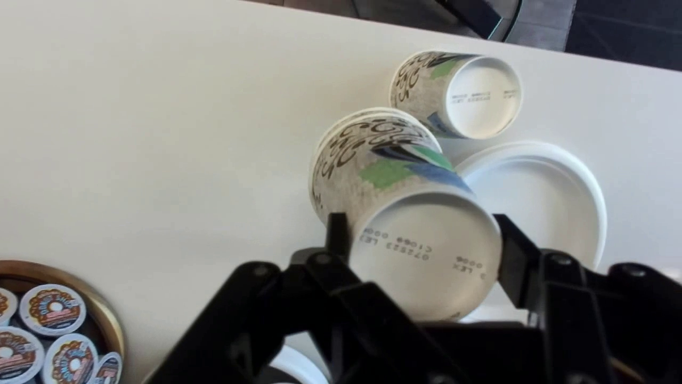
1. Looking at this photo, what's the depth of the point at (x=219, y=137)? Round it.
15 inches
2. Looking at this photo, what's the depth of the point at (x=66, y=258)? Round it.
15 inches
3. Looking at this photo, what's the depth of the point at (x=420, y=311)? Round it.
6 inches
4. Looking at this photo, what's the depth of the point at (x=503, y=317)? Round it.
18 inches
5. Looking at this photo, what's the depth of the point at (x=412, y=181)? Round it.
6 inches
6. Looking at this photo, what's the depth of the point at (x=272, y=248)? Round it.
16 inches
